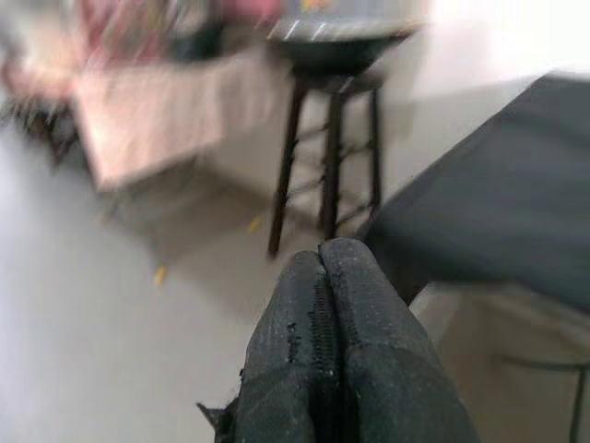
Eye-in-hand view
[request] What's the camera's distance to the spot at pixel column 557, row 393? (Unit: m) Reply in plain English.
[reply] The spot at pixel column 557, row 393 lies at roughly 0.838 m from the camera.
[request] Quick sanity check: the spot at pixel column 378, row 149 more than 0.5 m out from the camera?
[reply] Yes.
[request] distance from camera to the spot at pixel column 173, row 158? (Unit: m) Reply in plain English.
[reply] Measured from the camera, the spot at pixel column 173, row 158 is 0.976 m away.
[request] Tell me the distance from the camera to the spot at pixel column 475, row 132. (Unit: m) Reply in plain English.
[reply] The spot at pixel column 475, row 132 is at a depth of 0.464 m.
[request] How far does the spot at pixel column 378, row 149 sit from the spot at pixel column 173, row 158? (Unit: m) Reply in plain English.
[reply] The vector from the spot at pixel column 173, row 158 to the spot at pixel column 378, row 149 has a length of 0.559 m.
[request] Estimate the distance from the camera to the spot at pixel column 470, row 223. (Unit: m) Reply in plain English.
[reply] The picture puts the spot at pixel column 470, row 223 at a depth of 0.281 m.
[request] Let me check the distance from the spot at pixel column 147, row 28 to the spot at pixel column 475, row 132. (Unit: m) Reply in plain English.
[reply] Measured in 3D, the distance from the spot at pixel column 147, row 28 to the spot at pixel column 475, row 132 is 0.739 m.
